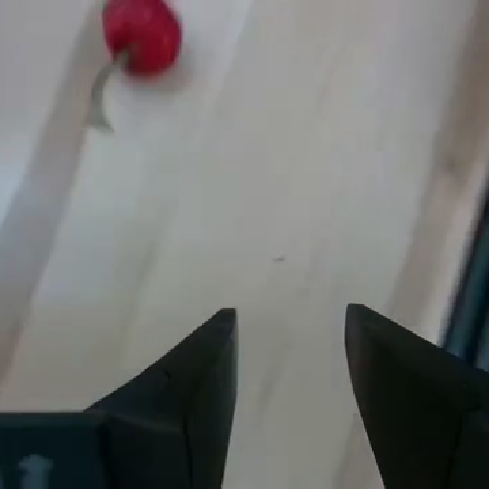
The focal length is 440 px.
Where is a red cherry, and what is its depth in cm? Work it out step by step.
Pixel: (155, 49)
Edge pixels: (105, 38), (181, 38)
Apparent size = 181 − 105 = 76 px
True size ≈ 2.2 cm
Distance from the camera = focal length × true size ÷ apparent size = 440 × 2.2 ÷ 76 = 12.7 cm
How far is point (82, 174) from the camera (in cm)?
12.8
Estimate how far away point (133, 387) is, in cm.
6.6
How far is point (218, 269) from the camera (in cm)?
13.5
